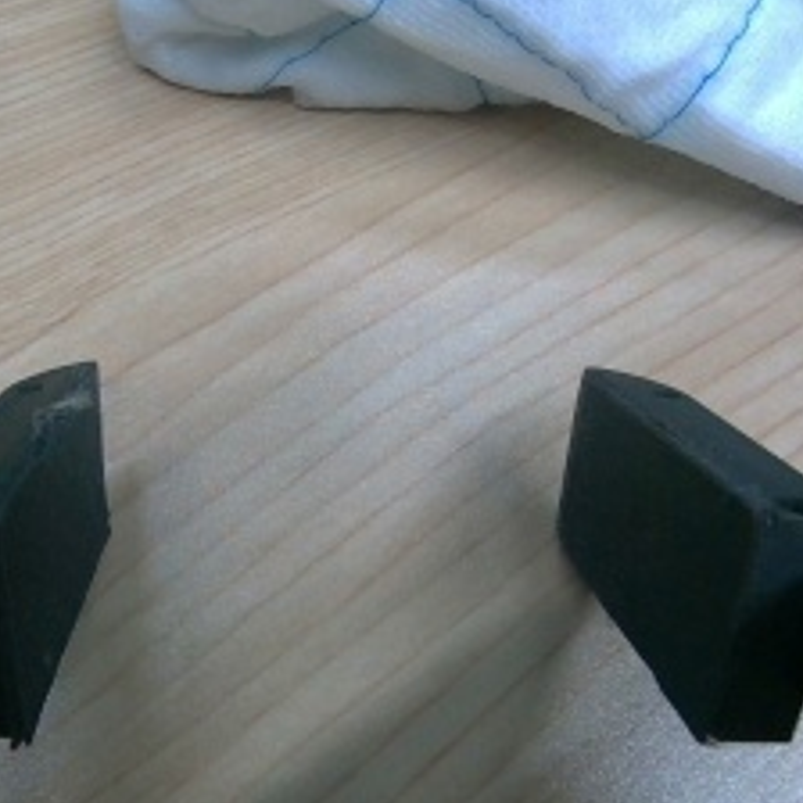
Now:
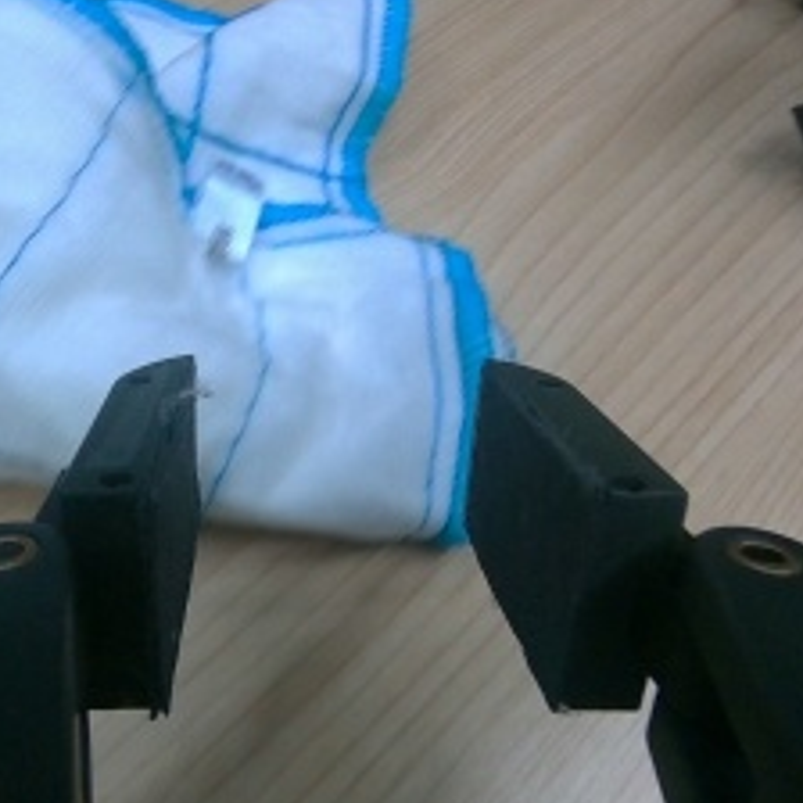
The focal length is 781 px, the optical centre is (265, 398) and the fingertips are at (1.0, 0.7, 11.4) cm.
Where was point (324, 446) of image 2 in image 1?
out of view
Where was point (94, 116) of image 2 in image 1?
out of view
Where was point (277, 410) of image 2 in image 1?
[764, 44]
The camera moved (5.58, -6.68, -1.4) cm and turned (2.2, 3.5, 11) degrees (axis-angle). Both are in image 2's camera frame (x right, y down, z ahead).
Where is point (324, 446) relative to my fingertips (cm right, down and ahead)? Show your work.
In image 1: out of view, so can't triangulate
Depth ≈ 14.4 cm
Right of the camera = (x - centre x) · depth / focal length = (324 - 265) · 14.4 / 781 = 1.1 cm
Down from the camera = (y - centre y) · depth / focal length = (446 - 398) · 14.4 / 781 = 0.9 cm
Offset = (right, down, depth) - fingertips = (1.1, 0.9, 14.4) - (1.0, 0.7, 11.4) = (0.1, 0.2, 3.0) cm
Between the fingers? no
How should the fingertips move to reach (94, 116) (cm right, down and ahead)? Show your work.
In image 1: out of view, so can't triangulate
Depth ≈ 14.5 cm
Right of the camera = (x - centre x) · depth / focal length = (94 - 265) · 14.5 / 781 = -3.2 cm
Down from the camera = (y - centre y) · depth / focal length = (116 - 398) · 14.5 / 781 = -5.2 cm
Offset = (right, down, depth) - fingertips = (-3.2, -5.2, 14.5) - (1.0, 0.7, 11.4) = (-4.2, -5.9, 3.1) cm
Between the fingers? no
